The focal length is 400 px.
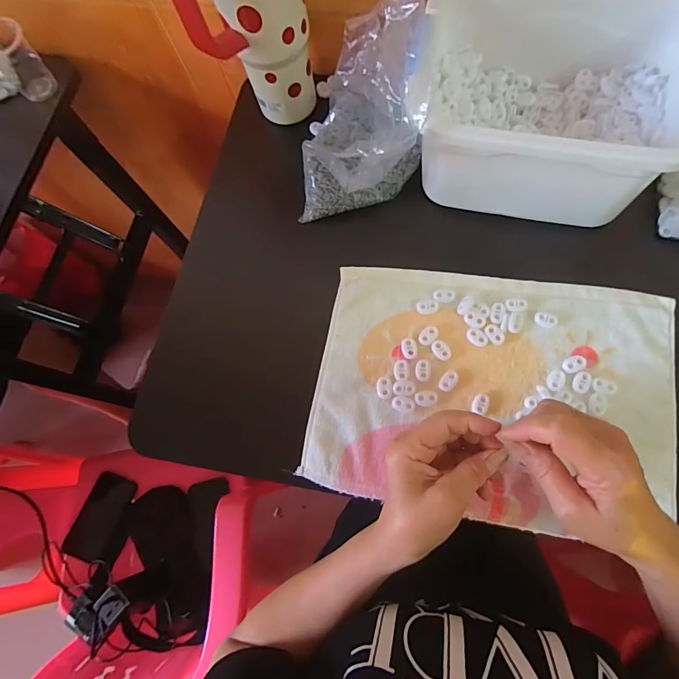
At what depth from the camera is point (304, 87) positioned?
48.9 centimetres

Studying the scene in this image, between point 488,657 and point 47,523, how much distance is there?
35.05 inches

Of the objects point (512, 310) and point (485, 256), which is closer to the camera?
point (512, 310)

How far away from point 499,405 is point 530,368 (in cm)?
4.9

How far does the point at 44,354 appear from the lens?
3.046ft

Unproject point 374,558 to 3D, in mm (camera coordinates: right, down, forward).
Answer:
(28, 167, 289)

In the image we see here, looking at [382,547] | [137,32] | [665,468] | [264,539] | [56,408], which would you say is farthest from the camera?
[56,408]

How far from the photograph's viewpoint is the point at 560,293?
0.395 m

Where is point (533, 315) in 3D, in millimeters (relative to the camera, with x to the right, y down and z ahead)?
(197, -23, 387)

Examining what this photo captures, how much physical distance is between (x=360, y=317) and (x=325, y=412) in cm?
10.5

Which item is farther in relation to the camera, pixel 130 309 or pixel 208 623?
pixel 130 309

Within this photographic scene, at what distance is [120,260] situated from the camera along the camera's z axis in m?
0.790

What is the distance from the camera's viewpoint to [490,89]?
446mm

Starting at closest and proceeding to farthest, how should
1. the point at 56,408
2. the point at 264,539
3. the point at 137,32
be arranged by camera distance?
the point at 137,32 < the point at 264,539 < the point at 56,408

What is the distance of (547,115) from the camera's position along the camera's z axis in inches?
17.16

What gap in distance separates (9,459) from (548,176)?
148.6 centimetres

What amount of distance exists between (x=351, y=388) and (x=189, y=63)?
0.506 m

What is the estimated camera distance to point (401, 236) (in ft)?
1.627

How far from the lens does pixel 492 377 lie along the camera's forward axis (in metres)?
0.375

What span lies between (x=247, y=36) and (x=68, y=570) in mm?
992

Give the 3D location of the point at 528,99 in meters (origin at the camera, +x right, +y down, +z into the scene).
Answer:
(0.213, -0.266, 0.445)

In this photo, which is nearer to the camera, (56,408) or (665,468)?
(665,468)

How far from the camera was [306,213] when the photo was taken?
0.464m
